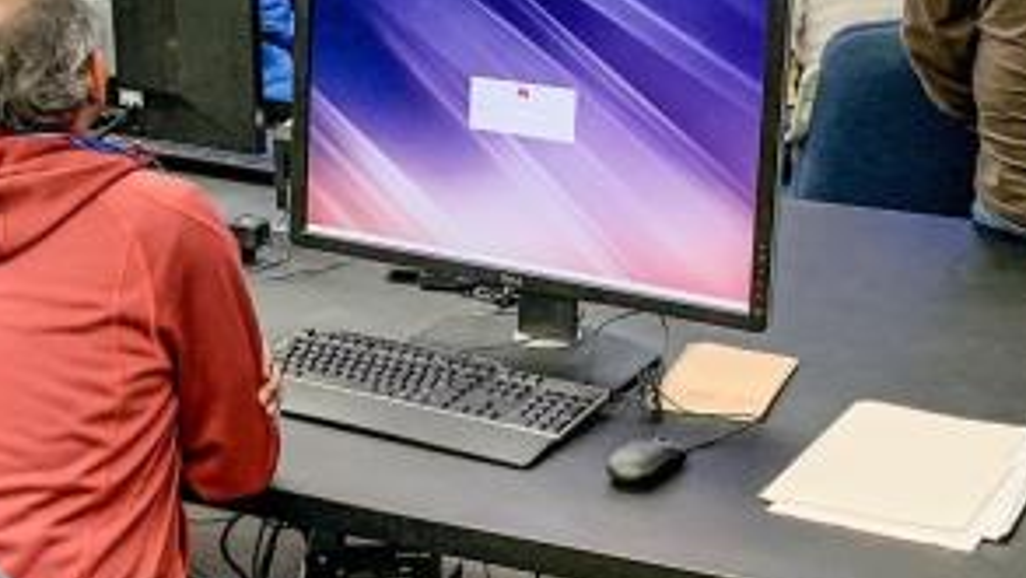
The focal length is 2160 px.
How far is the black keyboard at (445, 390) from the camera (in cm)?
206.2
